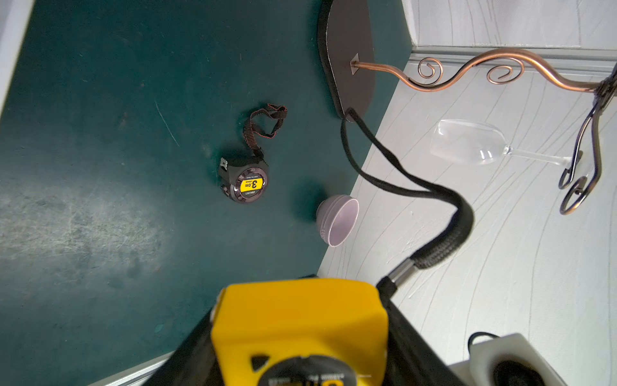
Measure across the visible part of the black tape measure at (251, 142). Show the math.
Physical size ≈ 12.3 cm
Edges: (236, 201), (261, 108)
Size in pixels = √((261 - 236)² + (201 - 108)²) = 96 px
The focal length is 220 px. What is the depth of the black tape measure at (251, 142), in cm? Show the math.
Depth = focal length × physical size / size in pixels = 220 × 12.3 / 96 = 28.2 cm
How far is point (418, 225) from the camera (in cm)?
54.1
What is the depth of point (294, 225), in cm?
45.4
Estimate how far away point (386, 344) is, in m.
0.076
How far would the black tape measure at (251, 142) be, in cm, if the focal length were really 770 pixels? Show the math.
Depth = focal length × physical size / size in pixels = 770 × 12.3 / 96 = 98.7 cm
